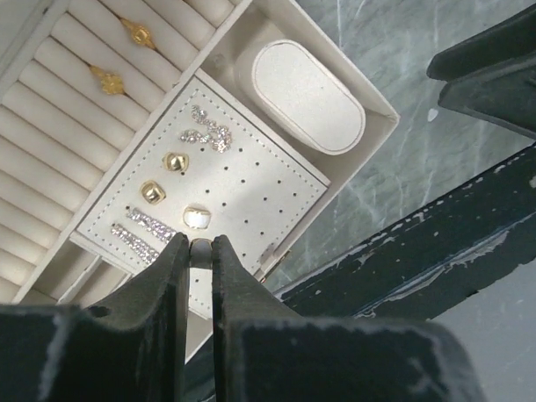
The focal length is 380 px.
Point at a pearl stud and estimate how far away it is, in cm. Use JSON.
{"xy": [197, 216], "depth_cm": 20.5}
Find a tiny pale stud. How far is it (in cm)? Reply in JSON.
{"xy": [200, 252], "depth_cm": 13.9}
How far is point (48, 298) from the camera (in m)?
0.215
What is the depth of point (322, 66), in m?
0.184
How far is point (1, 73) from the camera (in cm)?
16.9
